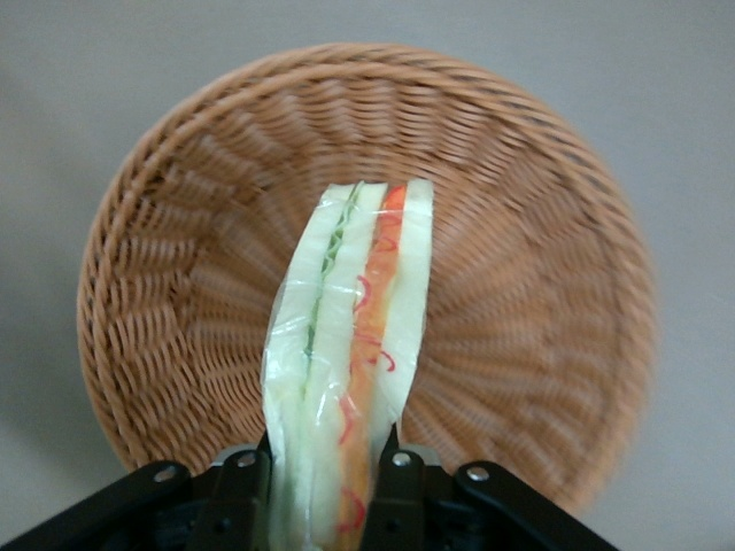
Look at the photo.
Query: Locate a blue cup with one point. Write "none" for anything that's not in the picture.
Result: none
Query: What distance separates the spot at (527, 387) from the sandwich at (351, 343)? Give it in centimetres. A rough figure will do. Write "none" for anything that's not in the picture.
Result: 17 cm.
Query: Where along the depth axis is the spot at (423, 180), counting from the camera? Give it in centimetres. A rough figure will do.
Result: 18 cm.
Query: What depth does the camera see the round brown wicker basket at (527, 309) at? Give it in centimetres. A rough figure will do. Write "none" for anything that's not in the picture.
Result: 26 cm.
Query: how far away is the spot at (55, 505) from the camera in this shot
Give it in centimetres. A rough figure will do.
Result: 32 cm.
